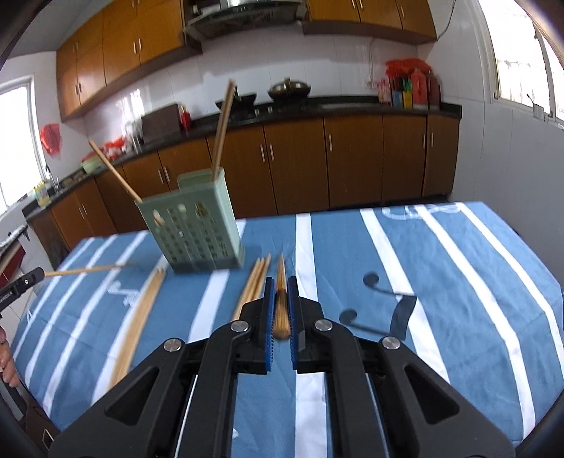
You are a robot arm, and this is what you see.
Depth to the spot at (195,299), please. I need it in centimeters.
28.9 cm
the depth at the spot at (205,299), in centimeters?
28.9 cm
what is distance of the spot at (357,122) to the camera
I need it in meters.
1.239 m
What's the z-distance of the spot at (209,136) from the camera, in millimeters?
1272 mm
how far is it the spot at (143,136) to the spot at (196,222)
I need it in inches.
80.3 in
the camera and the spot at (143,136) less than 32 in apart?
no
